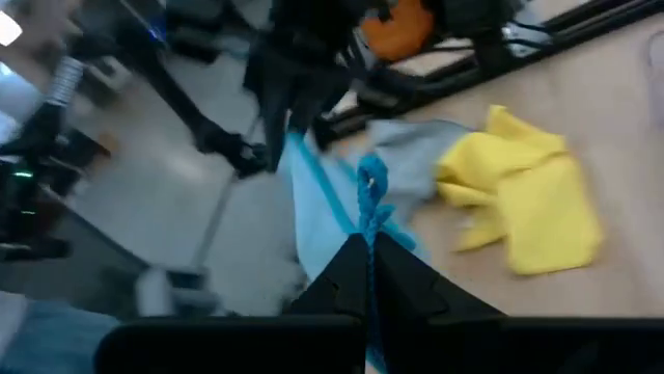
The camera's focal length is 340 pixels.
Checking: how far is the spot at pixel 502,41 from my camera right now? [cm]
55.2
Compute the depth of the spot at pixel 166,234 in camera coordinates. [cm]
275.0
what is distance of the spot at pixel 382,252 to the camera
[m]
0.088
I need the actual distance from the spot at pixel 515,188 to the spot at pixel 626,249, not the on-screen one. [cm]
12.2
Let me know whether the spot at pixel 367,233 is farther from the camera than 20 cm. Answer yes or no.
No.
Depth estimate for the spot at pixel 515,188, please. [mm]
411
